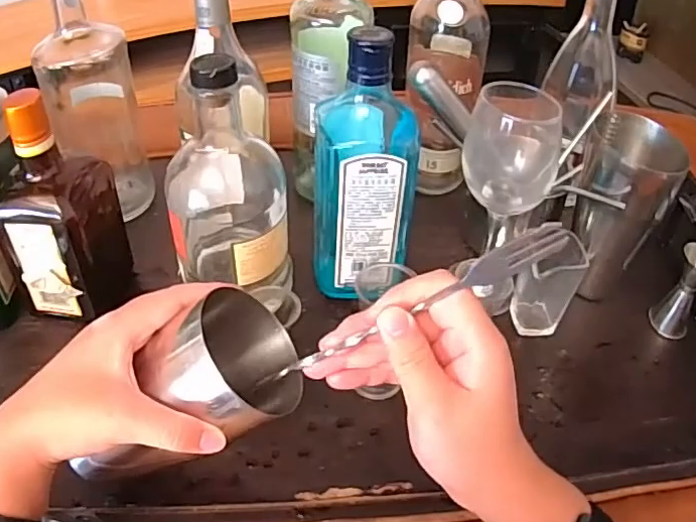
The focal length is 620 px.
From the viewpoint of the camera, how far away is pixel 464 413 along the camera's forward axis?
293 millimetres

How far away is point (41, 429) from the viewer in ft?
0.935

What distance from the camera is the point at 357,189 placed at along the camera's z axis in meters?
0.466

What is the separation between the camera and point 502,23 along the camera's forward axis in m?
1.499

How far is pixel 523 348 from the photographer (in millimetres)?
526

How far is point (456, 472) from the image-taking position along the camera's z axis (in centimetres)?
29.9

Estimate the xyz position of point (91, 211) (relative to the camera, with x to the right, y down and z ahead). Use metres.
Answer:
(-0.208, -0.045, 0.479)

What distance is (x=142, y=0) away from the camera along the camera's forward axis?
133.4cm

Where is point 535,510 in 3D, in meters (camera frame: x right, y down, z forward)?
(0.104, 0.128, 0.301)

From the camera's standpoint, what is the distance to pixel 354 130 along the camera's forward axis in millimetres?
462

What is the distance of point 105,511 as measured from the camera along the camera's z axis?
0.381 meters
